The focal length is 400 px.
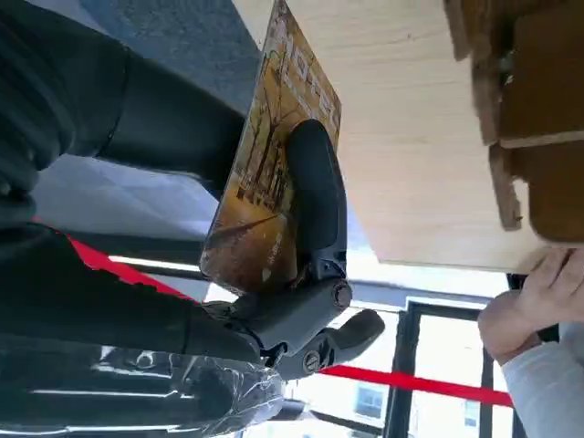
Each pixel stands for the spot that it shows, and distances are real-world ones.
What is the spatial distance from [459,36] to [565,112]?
3.8 cm

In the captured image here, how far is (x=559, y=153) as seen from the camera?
0.403 feet

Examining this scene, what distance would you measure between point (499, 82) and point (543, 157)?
0.099ft

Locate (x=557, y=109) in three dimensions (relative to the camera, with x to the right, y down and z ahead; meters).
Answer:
(0.076, -0.031, 0.108)

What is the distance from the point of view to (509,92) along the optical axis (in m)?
0.120

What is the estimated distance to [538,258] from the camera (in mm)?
490

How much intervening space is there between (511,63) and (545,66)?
0.034 feet

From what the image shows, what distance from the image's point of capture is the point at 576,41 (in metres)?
0.117

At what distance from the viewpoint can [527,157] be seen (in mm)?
131

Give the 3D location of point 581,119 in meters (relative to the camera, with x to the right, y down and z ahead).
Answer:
(0.079, -0.027, 0.103)

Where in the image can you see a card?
(262, 192)

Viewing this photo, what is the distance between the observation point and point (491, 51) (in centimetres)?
11.2

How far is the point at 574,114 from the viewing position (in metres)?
0.105

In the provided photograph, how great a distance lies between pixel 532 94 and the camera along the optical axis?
0.115 meters
